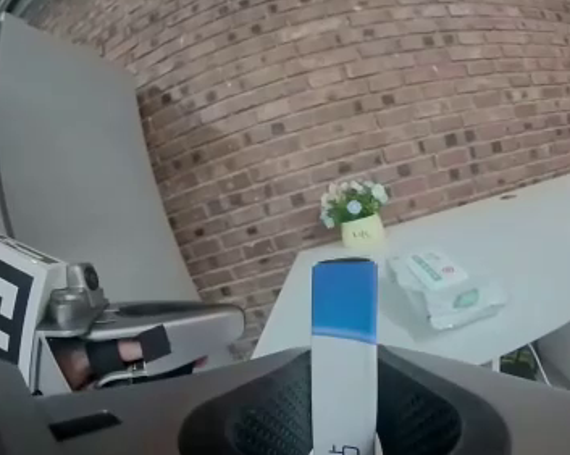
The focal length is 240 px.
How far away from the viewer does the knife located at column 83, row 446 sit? no knife in view
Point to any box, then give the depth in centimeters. column 343, row 425, 8.7 cm
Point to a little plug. little plug not found
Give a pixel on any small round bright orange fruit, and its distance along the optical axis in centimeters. not in the image
